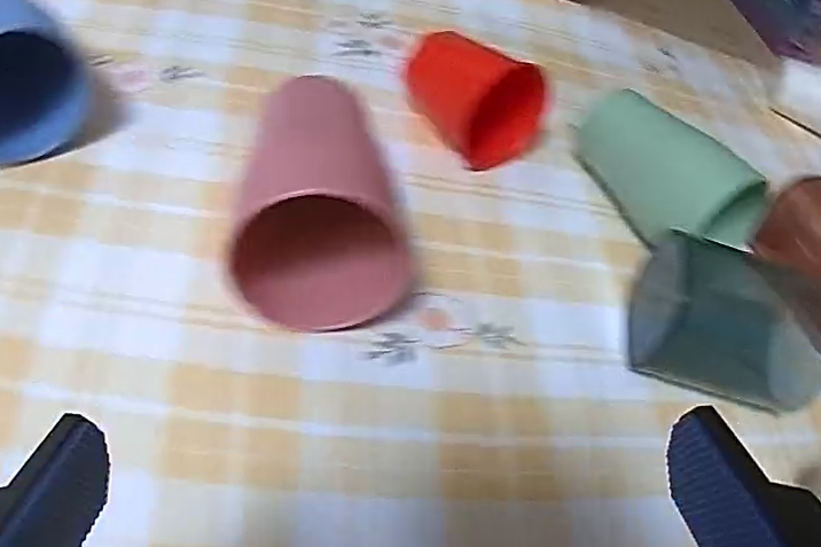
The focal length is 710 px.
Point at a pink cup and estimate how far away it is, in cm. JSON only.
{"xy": [321, 256], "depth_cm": 30.1}
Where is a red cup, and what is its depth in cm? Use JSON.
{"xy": [448, 85], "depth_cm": 36.5}
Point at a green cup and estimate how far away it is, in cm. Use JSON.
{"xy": [665, 173], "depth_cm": 34.4}
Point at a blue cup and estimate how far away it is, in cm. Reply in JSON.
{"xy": [16, 70], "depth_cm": 32.7}
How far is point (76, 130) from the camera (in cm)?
33.3
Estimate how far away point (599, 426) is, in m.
0.28
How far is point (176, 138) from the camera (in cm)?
34.8
